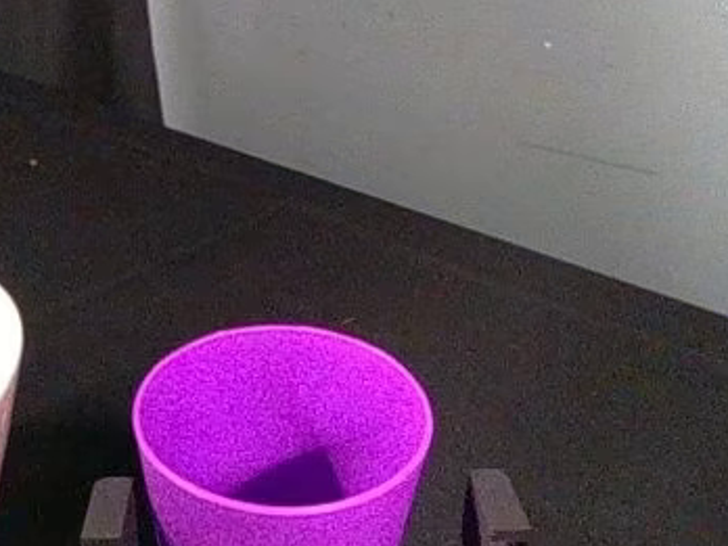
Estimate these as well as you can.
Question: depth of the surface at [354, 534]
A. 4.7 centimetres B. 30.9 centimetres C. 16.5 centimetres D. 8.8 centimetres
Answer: C. 16.5 centimetres

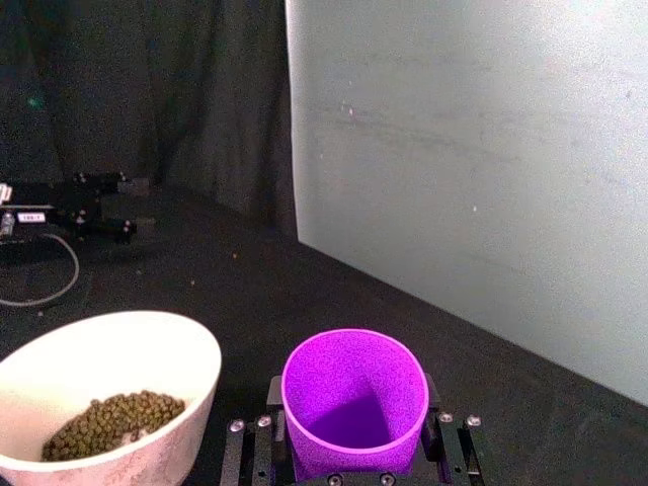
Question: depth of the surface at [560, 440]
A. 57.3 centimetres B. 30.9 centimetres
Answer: B. 30.9 centimetres

